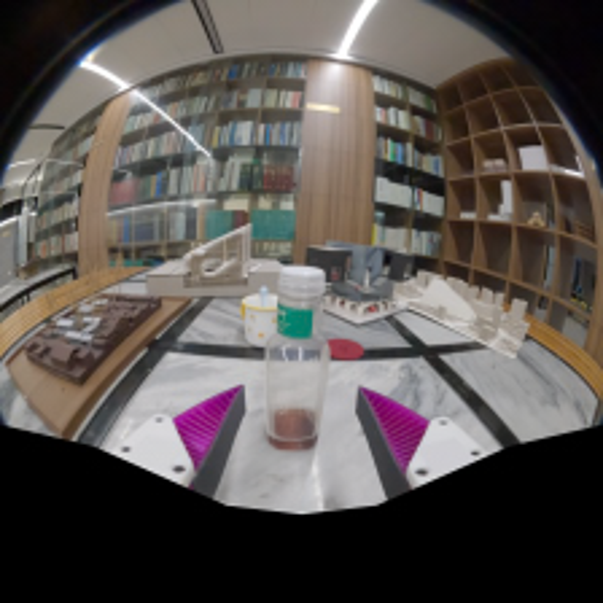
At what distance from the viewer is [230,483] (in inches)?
7.15

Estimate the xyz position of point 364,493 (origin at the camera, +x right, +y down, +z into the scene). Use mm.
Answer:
(66, 203, 175)

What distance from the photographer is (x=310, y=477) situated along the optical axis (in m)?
0.20

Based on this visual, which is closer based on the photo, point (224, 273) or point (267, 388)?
point (267, 388)

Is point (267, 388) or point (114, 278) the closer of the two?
point (267, 388)

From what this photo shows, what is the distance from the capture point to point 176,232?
6.939 feet

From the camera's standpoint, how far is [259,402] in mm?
321

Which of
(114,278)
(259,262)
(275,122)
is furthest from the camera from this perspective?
(275,122)

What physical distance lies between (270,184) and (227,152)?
23.08 inches

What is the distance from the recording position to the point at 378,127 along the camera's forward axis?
79.09 inches

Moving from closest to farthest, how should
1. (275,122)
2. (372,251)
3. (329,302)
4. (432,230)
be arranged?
(372,251), (329,302), (275,122), (432,230)

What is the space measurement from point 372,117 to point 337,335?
252.1cm

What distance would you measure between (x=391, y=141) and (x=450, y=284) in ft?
6.43

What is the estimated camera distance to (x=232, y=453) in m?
0.22

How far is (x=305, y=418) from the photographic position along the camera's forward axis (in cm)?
21.9

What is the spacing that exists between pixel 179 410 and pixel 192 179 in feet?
7.77

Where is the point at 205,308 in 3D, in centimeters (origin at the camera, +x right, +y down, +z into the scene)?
(-29.5, 2.3, 68.3)

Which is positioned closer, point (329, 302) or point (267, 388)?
point (267, 388)

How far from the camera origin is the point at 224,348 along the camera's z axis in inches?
18.14

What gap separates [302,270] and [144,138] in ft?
9.80

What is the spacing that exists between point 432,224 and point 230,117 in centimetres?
267.8

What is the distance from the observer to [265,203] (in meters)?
2.15

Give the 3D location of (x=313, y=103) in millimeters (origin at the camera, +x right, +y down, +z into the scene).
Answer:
(122, -2060, 1796)
